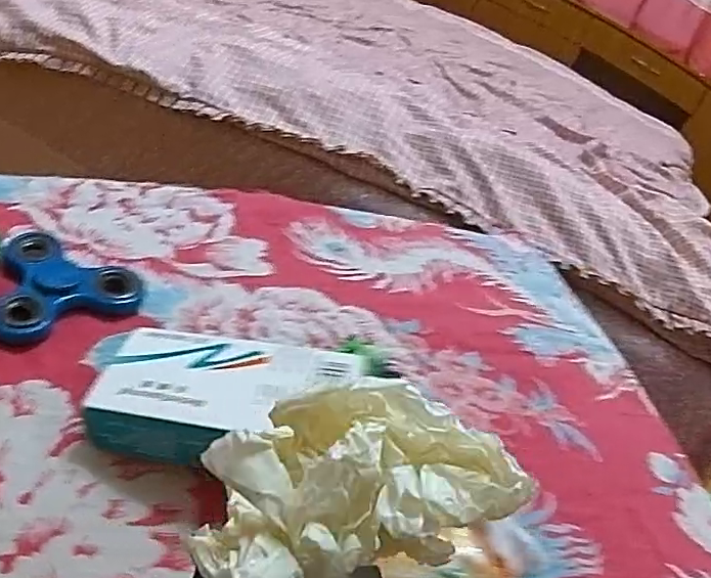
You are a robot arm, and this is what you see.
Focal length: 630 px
(1) What's the z-distance of the crumpled cream plastic bag near (x=365, y=486) from the camera, in centimetres?
Solution: 10.8
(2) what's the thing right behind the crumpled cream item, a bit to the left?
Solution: a white and teal box
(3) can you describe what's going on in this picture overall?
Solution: a few small items sit on a surface covered with a bright floral cloth, including a spinner toy, a box and something crumpled. behind it there's a bed with a pale pink cover, and some wooden furniture at the top right.
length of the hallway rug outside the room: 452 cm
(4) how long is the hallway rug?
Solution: the hallway rug is 452 cm long.
(5) Please estimate how far the crumpled cream plastic bag near (x=365, y=486) lies from point (x=189, y=404). I need it in centimetres.
Solution: 10.1
(6) In terms of distance from the camera, does point (x=546, y=81) exceed the blue fidget spinner near (x=63, y=284)?
Solution: yes
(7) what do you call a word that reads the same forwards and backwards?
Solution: it's called a palindrome.
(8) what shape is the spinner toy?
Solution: it has three rounded lobes spreading out from a round center.
